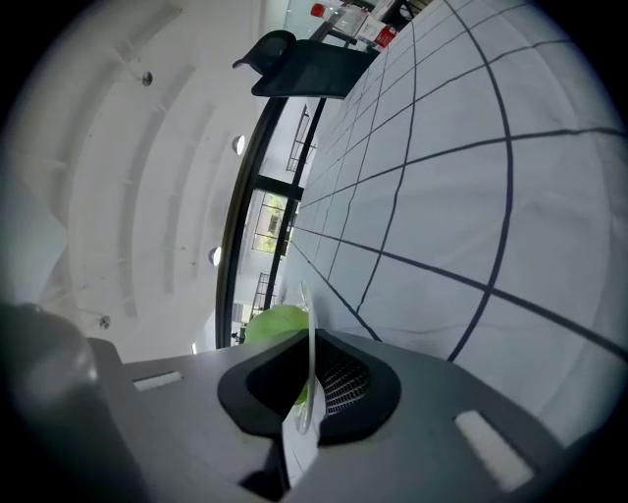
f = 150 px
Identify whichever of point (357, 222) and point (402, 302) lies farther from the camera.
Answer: point (357, 222)
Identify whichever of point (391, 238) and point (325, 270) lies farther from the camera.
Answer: point (325, 270)
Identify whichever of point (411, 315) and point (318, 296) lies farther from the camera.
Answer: point (318, 296)
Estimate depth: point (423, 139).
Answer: about 0.070 meters
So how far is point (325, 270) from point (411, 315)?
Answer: about 0.124 meters
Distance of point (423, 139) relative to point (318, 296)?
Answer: about 0.183 meters
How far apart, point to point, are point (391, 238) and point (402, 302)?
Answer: about 0.041 meters
